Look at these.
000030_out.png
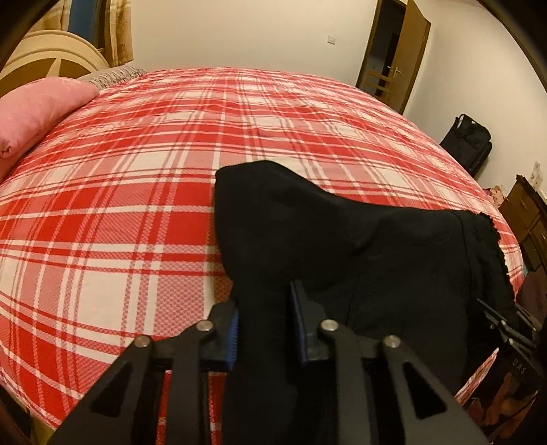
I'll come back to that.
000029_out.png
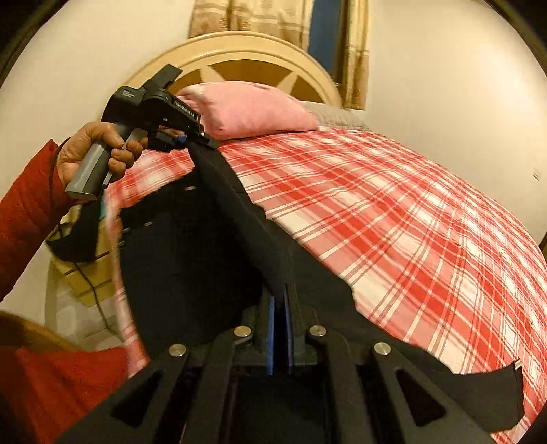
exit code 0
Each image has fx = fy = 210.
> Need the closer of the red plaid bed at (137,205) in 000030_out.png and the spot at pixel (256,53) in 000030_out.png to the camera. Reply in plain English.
Pretty sure it's the red plaid bed at (137,205) in 000030_out.png.
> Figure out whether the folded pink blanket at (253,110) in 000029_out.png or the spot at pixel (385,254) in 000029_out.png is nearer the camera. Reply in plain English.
The spot at pixel (385,254) in 000029_out.png sits closer.
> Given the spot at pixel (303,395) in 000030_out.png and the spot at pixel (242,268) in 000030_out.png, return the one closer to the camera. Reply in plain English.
It looks like the spot at pixel (303,395) in 000030_out.png is nearer.
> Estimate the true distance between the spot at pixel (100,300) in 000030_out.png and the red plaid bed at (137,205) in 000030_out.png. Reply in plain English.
4 in or so.
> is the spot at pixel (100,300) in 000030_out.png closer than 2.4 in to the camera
no
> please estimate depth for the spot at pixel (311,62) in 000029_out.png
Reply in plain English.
The spot at pixel (311,62) in 000029_out.png sits about 48 in away.
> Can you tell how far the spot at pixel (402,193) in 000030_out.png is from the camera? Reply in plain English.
Maybe 10 in.
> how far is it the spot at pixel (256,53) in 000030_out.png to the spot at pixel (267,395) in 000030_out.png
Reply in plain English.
Estimated: 88 in.
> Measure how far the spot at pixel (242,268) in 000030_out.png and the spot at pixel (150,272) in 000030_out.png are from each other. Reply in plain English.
It comes to 3 in.
